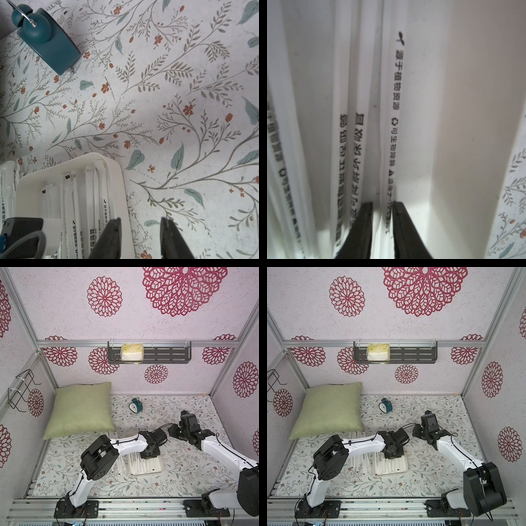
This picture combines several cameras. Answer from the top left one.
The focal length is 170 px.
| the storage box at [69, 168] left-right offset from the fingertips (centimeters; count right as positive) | -11 |
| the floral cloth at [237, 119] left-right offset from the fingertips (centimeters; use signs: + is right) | +11 |
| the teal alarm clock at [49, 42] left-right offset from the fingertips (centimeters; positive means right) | -14 |
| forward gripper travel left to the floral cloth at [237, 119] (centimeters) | 12 |
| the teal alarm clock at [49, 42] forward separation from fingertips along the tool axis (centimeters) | 23 |
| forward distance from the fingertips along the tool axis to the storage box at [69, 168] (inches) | 6 |
